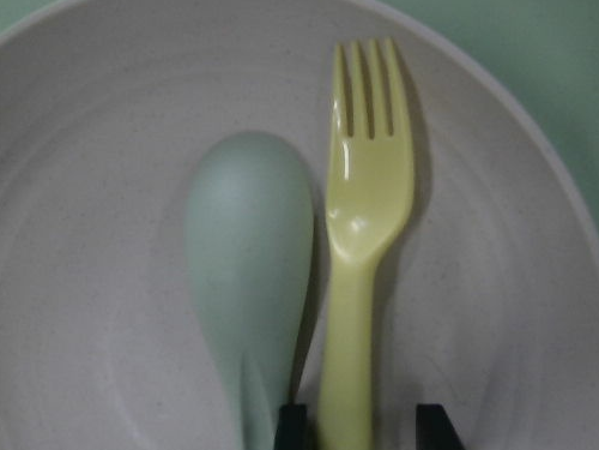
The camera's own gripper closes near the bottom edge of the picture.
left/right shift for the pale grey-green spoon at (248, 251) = Left 3.1 cm
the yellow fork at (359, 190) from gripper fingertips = 7.2 cm
